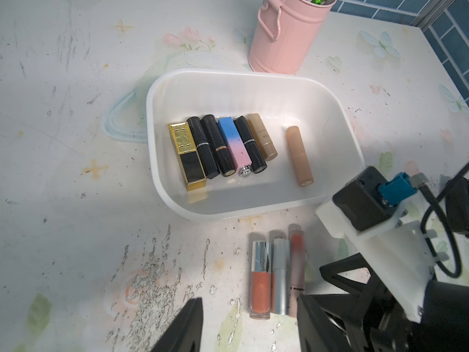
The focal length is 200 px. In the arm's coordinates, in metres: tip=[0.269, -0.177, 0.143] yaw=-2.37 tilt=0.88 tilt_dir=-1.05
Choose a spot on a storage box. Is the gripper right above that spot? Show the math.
Storage box: pixel (149, 122)
Where the gripper would land: (213, 283)
Error right in the image ≈ -0.080 m
Error up in the image ≈ 0.140 m
Image right, in the arm's axes = (cos(yaw), sin(yaw)) = (cos(-2.37), sin(-2.37)) = (-0.717, -0.697)
Image up, in the arm's axes = (-sin(yaw), cos(yaw)) = (0.697, -0.717)
Move = error right * image right + error up * image up = -0.080 * (-0.717, -0.697) + 0.140 * (0.697, -0.717) = (0.155, -0.045) m
Target = tip + move = (0.269, -0.177) + (0.155, -0.045) = (0.424, -0.222) m
Distance to move = sqrt(0.155^2 + (-0.045)^2) = 0.161 m
Lined up (within 0.02 m)? 0.161 >= 0.02, so no
